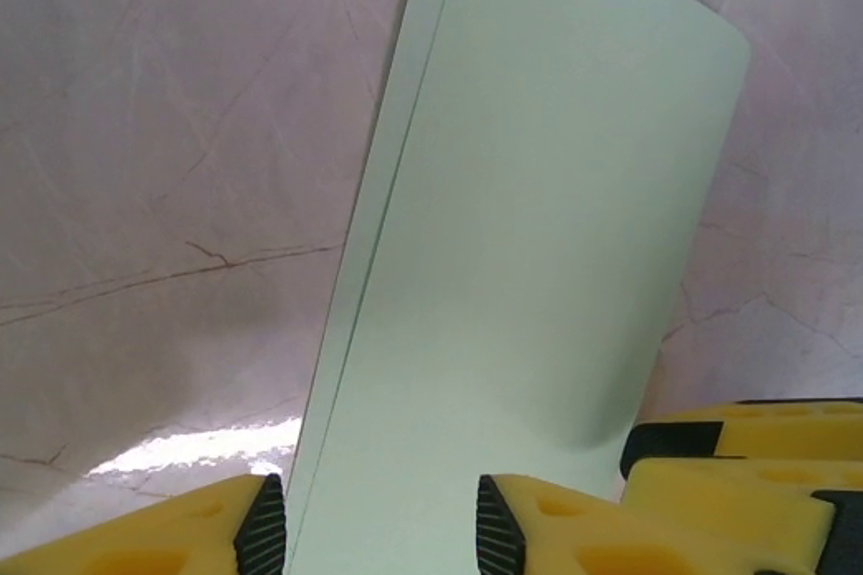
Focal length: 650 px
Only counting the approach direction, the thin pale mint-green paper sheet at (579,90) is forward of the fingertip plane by 68 millimeters.
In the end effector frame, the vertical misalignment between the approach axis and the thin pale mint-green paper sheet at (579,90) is 45 millimeters up.
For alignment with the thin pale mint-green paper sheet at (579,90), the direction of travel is right.
